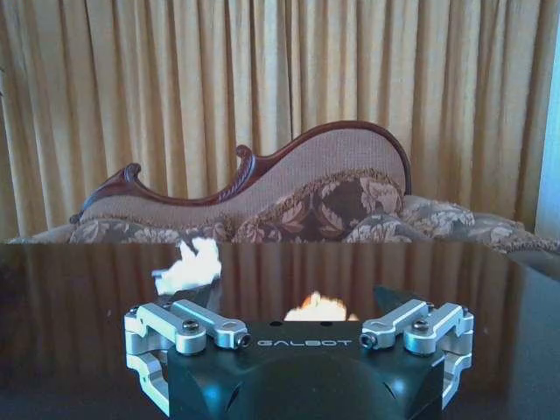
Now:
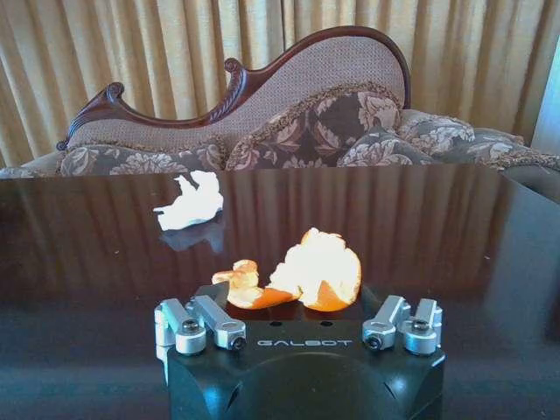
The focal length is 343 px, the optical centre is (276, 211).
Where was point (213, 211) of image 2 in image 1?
[209, 277]
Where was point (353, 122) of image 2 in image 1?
[356, 205]
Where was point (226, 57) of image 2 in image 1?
[237, 144]
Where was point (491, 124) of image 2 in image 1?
[491, 211]
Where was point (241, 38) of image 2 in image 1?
[253, 129]
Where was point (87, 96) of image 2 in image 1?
[106, 175]
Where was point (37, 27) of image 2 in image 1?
[72, 116]
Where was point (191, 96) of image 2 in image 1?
[203, 178]
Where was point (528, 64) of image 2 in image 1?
[520, 158]
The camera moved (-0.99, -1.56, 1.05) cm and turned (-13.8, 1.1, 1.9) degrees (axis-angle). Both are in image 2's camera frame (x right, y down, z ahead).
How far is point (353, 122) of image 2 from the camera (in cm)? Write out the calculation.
Same point in image 1: (356, 205)
Lens distortion: small
Without the rotation = (356, 205) rotated by (13.8, -1.1, -1.9) degrees = (350, 118)
Shift in y = 118 - 122 = -4 px, too small to triangulate
Depth by eye ≈ 132.9 cm
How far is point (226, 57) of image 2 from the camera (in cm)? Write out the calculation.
Same point in image 1: (237, 144)
Lens distortion: small
Without the rotation = (237, 144) rotated by (13.8, -1.1, -1.9) degrees = (223, 53)
Shift in y = 53 - 57 = -4 px, too small to triangulate
Depth by eye ≈ 199.5 cm
